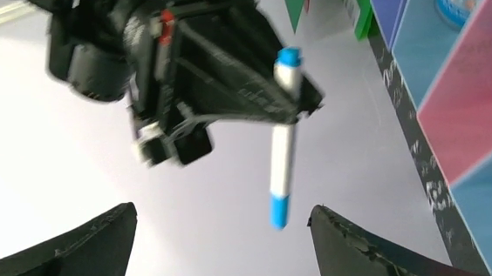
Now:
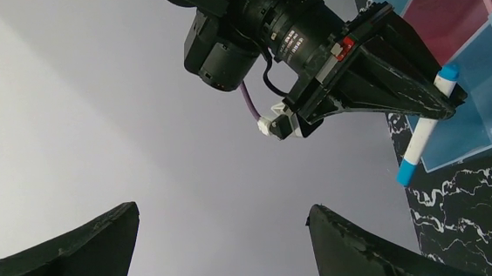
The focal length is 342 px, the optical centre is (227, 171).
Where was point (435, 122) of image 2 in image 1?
moved
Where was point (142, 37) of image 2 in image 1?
hidden
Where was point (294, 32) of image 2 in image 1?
moved
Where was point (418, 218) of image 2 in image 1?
out of view
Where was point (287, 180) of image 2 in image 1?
[312, 261]
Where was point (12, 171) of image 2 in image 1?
[15, 247]
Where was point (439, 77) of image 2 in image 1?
moved
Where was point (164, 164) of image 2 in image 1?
[173, 241]
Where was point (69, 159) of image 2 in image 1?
hidden
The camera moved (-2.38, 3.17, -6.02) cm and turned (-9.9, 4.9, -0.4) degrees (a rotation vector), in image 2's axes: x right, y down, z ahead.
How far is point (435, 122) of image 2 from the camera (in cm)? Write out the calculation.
In image 1: it moved, so can't triangulate
Depth by eye: about 25.2 cm
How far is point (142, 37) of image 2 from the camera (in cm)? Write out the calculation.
In image 1: hidden, so can't triangulate
Depth by eye: about 67.6 cm
